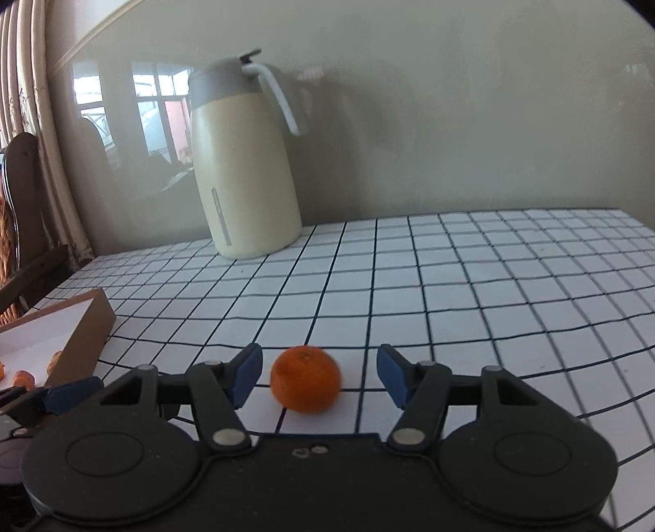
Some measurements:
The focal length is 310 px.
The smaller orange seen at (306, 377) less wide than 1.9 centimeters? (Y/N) N.
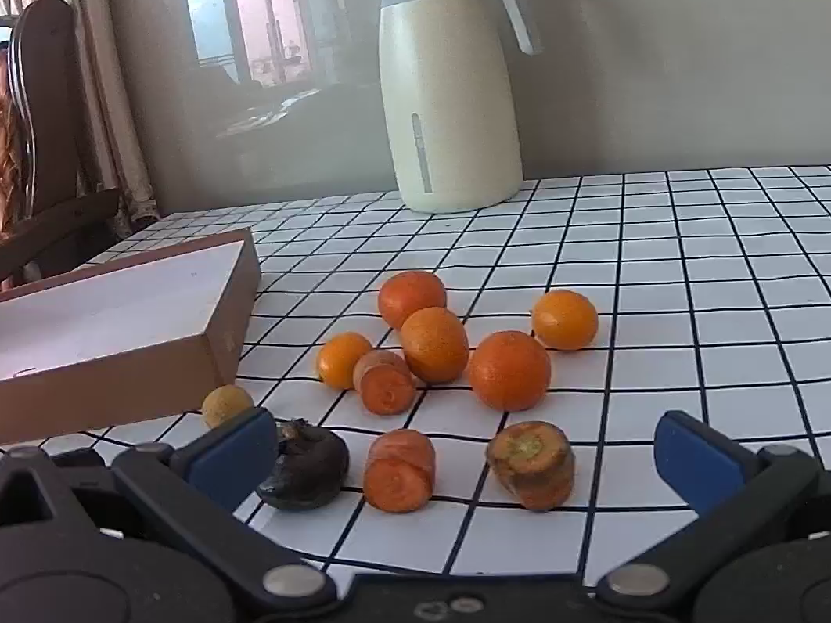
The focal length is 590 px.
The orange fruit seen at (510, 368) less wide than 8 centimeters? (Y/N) Y.
